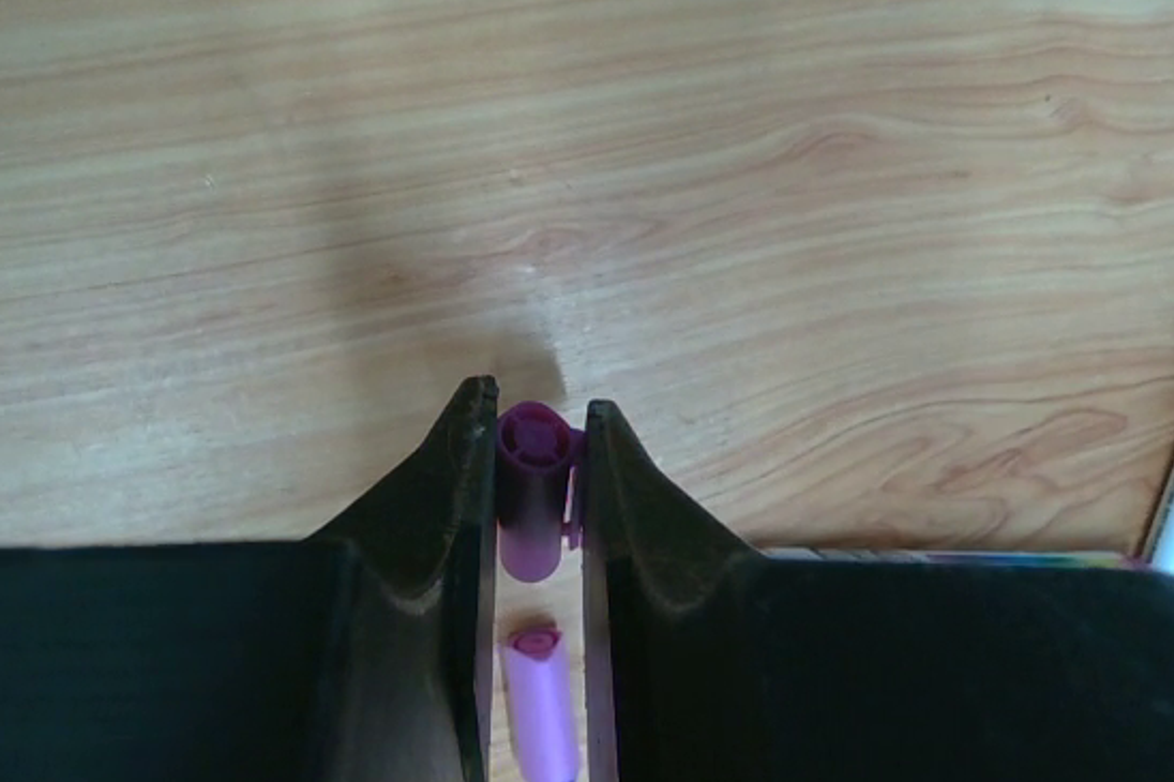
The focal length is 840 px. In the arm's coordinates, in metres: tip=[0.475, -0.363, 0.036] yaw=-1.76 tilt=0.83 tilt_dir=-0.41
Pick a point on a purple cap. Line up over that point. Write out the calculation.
Purple cap: pixel (534, 510)
Where the gripper would land: (544, 409)
Error right in the picture: about -0.006 m
Error up in the picture: about -0.012 m
Picture right, in the arm's axes = (cos(yaw), sin(yaw)) = (cos(-1.76), sin(-1.76)) = (-0.188, -0.982)
Picture up, in the arm's axes = (-sin(yaw), cos(yaw)) = (0.982, -0.188)
Move = error right * picture right + error up * picture up = -0.006 * (-0.188, -0.982) + (-0.012) * (0.982, -0.188) = (-0.011, 0.008) m
New position = tip + move = (0.475, -0.363) + (-0.011, 0.008) = (0.464, -0.355) m
Length of the move = sqrt((-0.011)^2 + 0.008^2) = 0.014 m
Lined up to begin with (within 0.02 m)? 0.014 < 0.02, so yes
